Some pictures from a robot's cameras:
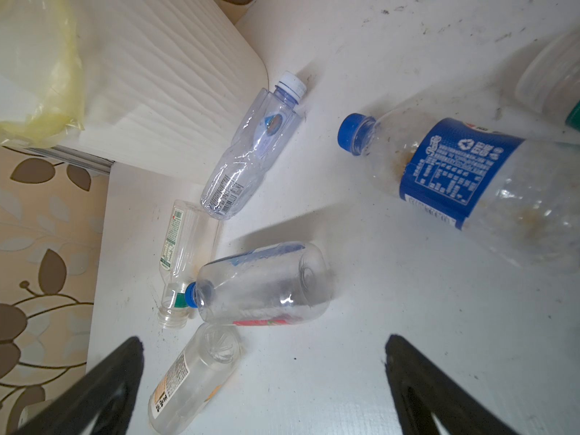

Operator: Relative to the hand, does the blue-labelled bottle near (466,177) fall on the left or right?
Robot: right
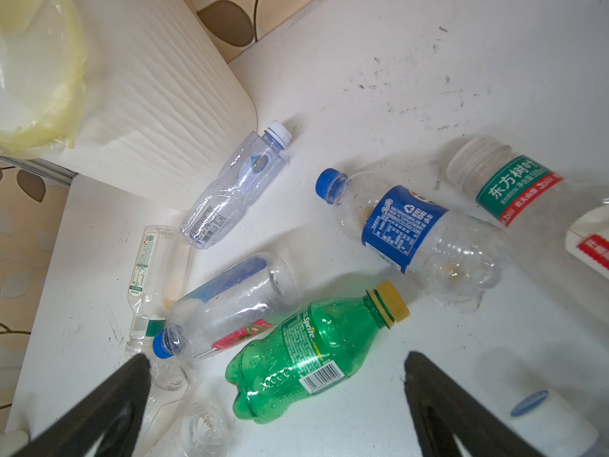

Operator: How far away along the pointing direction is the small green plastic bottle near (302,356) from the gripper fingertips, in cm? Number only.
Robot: 7
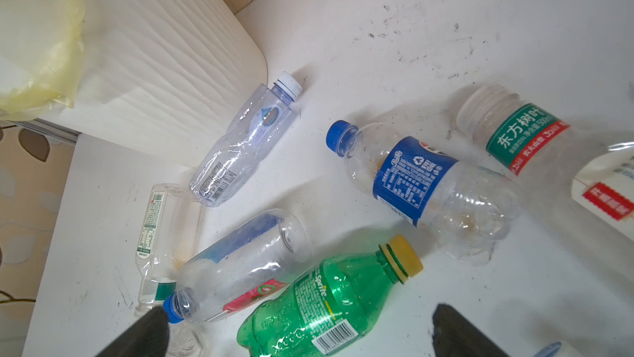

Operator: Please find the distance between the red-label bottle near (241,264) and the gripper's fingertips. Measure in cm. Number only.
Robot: 16
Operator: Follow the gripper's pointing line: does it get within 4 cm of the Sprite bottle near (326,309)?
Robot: No.
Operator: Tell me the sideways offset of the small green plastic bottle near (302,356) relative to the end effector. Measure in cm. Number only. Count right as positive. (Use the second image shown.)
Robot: 2
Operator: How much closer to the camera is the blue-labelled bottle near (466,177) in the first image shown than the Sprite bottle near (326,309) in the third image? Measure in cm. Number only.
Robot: 6
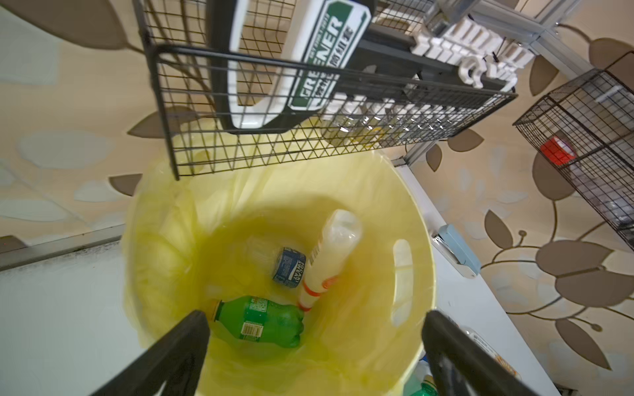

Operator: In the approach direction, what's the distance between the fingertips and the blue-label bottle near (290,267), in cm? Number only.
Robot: 22
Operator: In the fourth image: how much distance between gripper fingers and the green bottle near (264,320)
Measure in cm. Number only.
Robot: 27
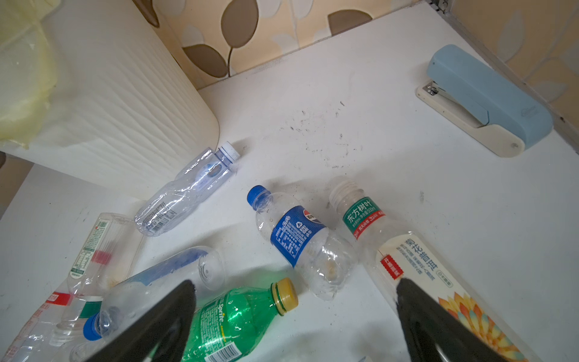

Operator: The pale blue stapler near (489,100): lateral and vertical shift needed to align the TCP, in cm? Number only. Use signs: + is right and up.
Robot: (22, 6)
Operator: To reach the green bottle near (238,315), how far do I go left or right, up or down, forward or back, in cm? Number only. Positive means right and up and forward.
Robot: (-6, -12, 6)
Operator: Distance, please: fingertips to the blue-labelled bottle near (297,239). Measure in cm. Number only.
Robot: 12
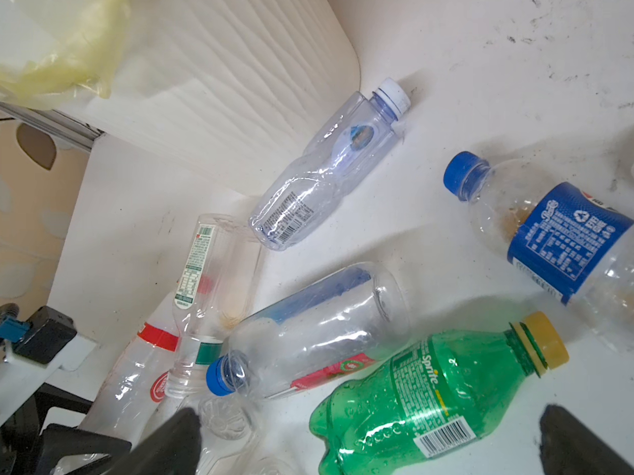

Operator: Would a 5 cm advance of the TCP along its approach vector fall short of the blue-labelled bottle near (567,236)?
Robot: Yes.
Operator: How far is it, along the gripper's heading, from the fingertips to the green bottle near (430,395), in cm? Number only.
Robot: 7
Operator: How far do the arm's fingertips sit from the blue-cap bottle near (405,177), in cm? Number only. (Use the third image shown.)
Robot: 14
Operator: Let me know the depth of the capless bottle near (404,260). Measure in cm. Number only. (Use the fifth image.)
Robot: 18
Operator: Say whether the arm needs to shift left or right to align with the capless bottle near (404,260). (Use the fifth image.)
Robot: right
